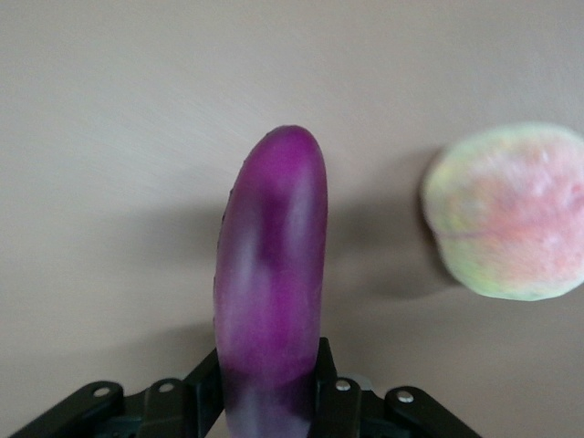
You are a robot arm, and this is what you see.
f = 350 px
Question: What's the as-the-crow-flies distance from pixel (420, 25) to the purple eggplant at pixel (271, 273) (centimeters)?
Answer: 15.6

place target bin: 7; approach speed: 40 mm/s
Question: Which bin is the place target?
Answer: The place target is bin 7.

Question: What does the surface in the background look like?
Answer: A plain, light greyish-beige surface

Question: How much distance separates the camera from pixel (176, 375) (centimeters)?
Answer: 18.6

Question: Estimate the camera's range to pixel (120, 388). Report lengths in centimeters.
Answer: 11.0

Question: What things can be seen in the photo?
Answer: An eggplant, a peach and black gripper fingers

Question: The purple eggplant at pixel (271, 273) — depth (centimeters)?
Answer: 11.7

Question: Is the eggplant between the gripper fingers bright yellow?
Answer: No, it's purple.

